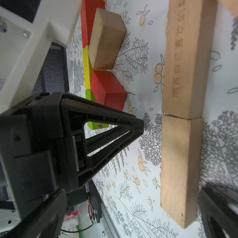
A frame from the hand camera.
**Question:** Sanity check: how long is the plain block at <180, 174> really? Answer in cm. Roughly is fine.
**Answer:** 7 centimetres

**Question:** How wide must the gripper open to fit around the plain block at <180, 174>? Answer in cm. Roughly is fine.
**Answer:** 3 centimetres

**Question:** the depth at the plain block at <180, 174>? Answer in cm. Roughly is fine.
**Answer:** 9 centimetres

